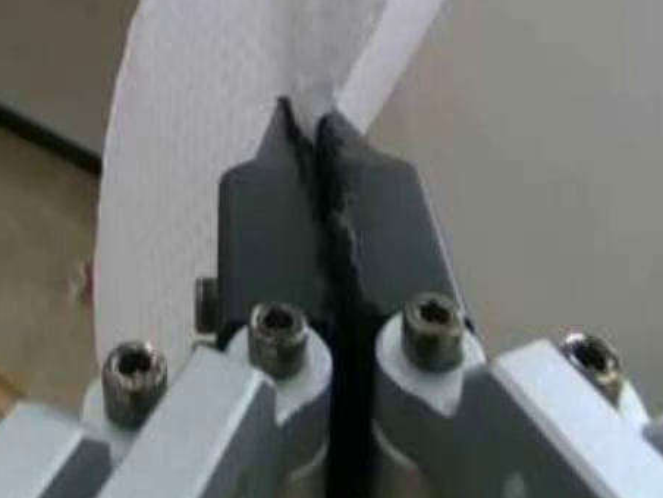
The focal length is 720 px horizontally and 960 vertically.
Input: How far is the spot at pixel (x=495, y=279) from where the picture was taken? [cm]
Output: 240.6 cm
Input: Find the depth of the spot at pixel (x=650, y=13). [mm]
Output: 2278 mm
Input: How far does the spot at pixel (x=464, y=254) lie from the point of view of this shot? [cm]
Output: 235.4 cm
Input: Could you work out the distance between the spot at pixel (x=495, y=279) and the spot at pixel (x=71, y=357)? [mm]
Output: 1451 mm
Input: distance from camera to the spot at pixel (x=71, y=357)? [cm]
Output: 139.5 cm
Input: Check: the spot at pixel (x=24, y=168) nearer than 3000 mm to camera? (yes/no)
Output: yes
